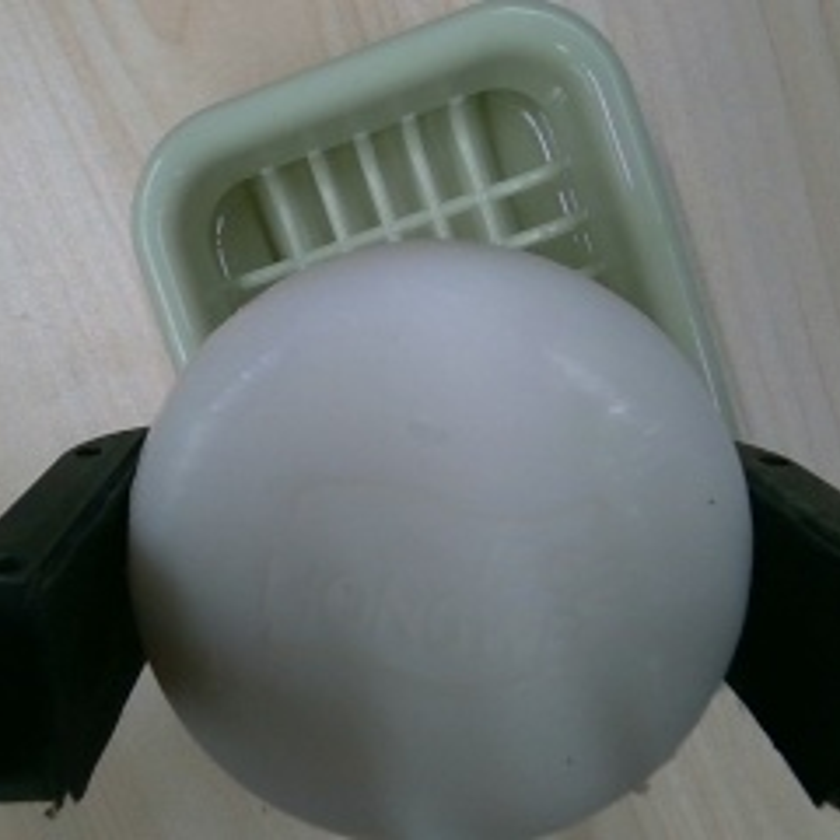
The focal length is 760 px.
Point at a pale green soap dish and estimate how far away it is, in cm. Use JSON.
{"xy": [463, 134], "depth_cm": 13.4}
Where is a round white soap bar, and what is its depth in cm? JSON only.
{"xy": [442, 516], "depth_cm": 6.6}
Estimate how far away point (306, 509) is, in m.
0.067
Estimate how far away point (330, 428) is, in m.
0.066
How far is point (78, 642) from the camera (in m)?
0.071
